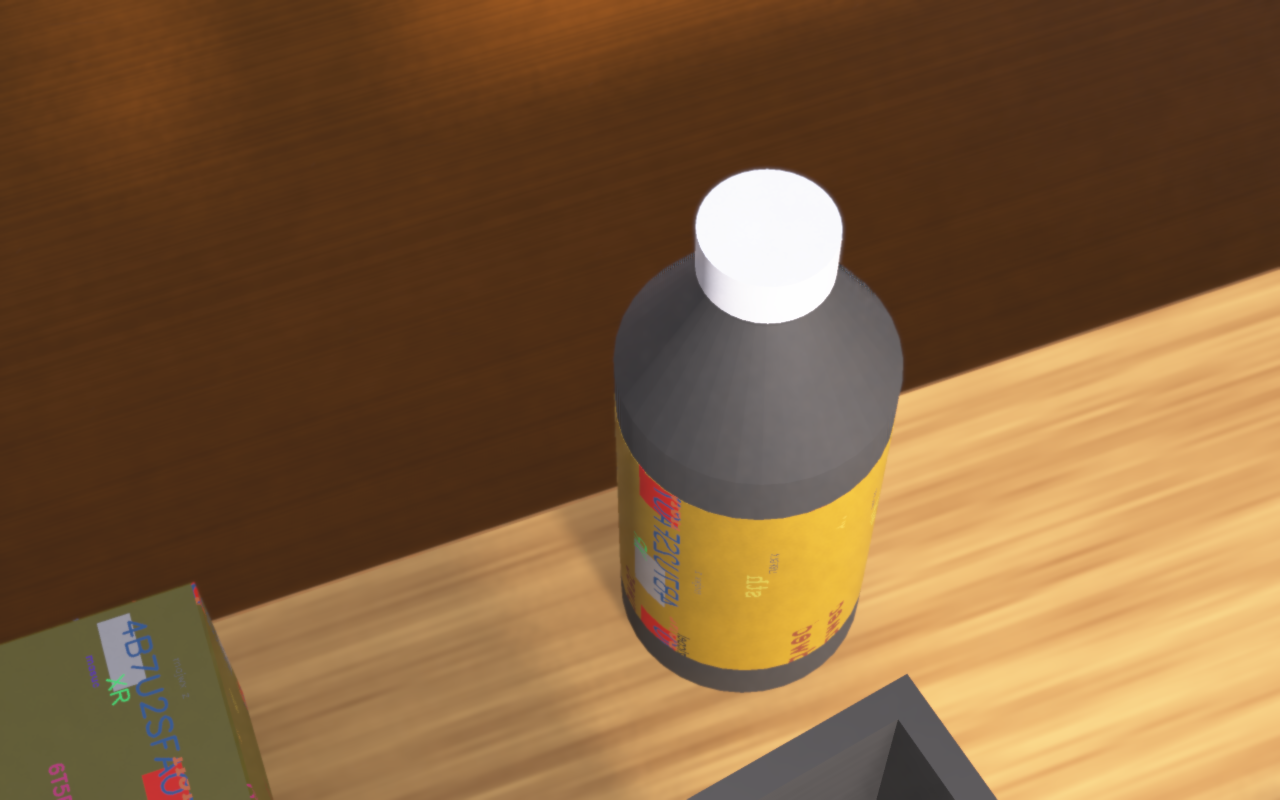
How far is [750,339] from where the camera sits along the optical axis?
41.7cm

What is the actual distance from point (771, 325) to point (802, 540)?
6.5cm

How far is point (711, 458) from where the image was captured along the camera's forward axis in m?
0.43

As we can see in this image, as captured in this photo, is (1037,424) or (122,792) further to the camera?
(1037,424)

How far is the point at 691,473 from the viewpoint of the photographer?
0.44m

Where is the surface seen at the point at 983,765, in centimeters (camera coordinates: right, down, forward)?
(9.0, 9.5, 51.8)

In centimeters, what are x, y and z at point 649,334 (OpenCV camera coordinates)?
(0.2, -1.4, 43.7)

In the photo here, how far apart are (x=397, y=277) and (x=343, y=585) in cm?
43.4

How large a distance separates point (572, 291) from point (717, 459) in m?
0.60

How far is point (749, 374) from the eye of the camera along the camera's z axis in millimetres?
420

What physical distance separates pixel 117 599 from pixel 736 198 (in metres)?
0.79

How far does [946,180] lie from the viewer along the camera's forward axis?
107.2 centimetres

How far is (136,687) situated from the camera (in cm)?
45.8

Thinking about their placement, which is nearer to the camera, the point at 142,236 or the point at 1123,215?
the point at 142,236

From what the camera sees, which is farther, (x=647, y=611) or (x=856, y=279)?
(x=647, y=611)

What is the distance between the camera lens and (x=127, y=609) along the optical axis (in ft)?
1.54

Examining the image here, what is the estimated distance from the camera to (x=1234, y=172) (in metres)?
1.18
